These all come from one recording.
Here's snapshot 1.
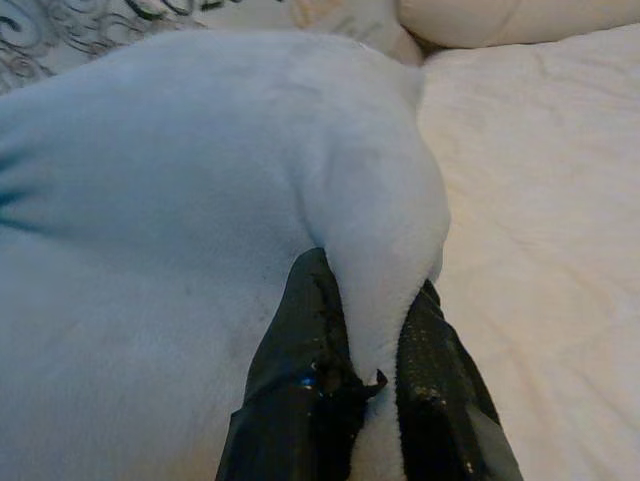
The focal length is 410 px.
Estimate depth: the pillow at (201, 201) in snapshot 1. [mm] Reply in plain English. By my estimate, the pillow at (201, 201) in snapshot 1 is 114 mm from the camera.
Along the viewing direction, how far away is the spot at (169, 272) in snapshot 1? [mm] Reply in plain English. The distance from the camera to the spot at (169, 272) in snapshot 1 is 114 mm.
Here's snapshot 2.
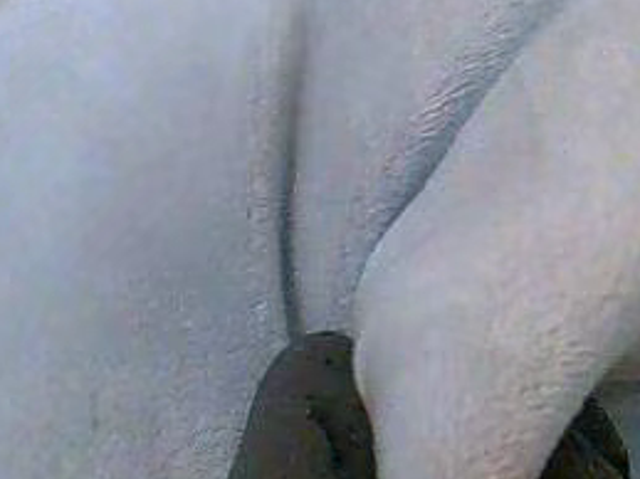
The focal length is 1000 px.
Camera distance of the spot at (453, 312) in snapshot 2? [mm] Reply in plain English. Relative to the camera, the spot at (453, 312) in snapshot 2 sits at a depth of 72 mm.
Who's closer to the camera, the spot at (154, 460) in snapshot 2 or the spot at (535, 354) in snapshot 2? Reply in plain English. From the camera's viewpoint, the closer of the spot at (154, 460) in snapshot 2 and the spot at (535, 354) in snapshot 2 is the spot at (535, 354) in snapshot 2.
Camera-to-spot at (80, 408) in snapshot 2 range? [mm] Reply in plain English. From where the picture was taken, the spot at (80, 408) in snapshot 2 is about 102 mm away.
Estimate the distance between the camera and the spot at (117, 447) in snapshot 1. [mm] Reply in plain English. The camera is separated from the spot at (117, 447) in snapshot 1 by 87 mm.
